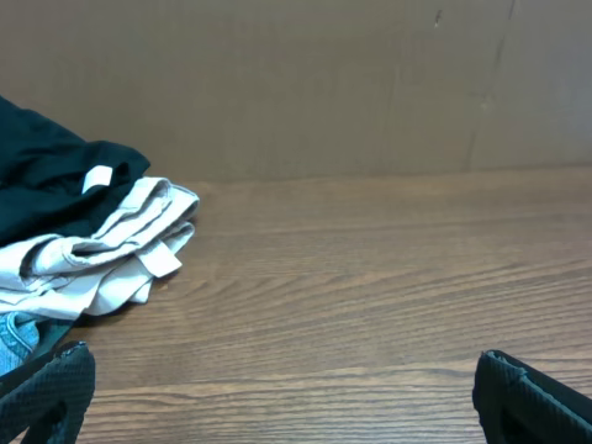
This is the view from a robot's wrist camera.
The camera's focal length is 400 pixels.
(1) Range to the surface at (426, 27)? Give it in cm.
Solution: Its depth is about 52.9 cm.
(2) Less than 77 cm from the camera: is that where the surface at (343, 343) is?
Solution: Yes
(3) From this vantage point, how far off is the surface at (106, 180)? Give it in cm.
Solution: Around 37.5 cm.
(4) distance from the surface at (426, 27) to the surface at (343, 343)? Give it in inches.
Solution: About 16.9 in.
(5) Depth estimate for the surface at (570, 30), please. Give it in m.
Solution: 0.557 m, roughly.
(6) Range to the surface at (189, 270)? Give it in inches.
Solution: Close to 16.4 in.
